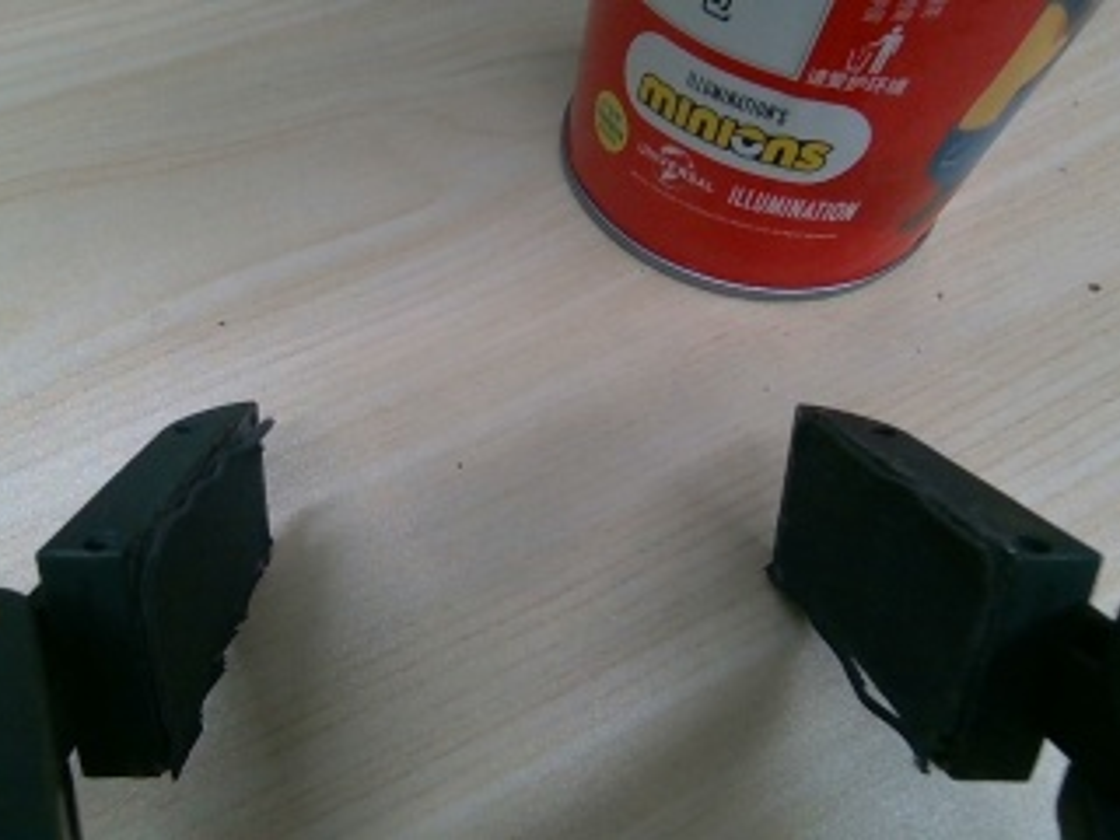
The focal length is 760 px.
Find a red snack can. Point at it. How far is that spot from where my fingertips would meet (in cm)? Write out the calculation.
Where the fingertips would meet: pixel (527, 470), depth ≈ 11.4 cm
Red snack can: pixel (785, 124), depth ≈ 9.8 cm
Forward = object depth − fingertip depth = 9.8 − 11.4 = -1.6 cm
Right of the fingertips ≈ 3.2 cm
Down from the fingertips ≈ -4.6 cm
Total distance = √(forward² + right² + down²) = √((-1.6)² + 3.2² + (-4.6)²) = 5.8 cm
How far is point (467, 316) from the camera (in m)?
0.124
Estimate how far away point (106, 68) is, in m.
0.155
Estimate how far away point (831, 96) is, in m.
0.093
